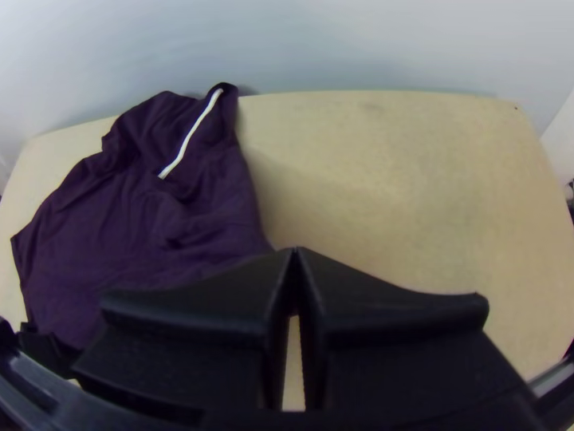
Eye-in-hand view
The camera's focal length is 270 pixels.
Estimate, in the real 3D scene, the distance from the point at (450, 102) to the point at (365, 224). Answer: 26.6 cm
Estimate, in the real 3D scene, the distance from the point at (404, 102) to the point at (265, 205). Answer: 26.3 cm
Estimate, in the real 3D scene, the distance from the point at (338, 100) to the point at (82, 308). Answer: 48.0 cm
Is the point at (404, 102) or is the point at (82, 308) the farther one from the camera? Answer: The point at (404, 102)
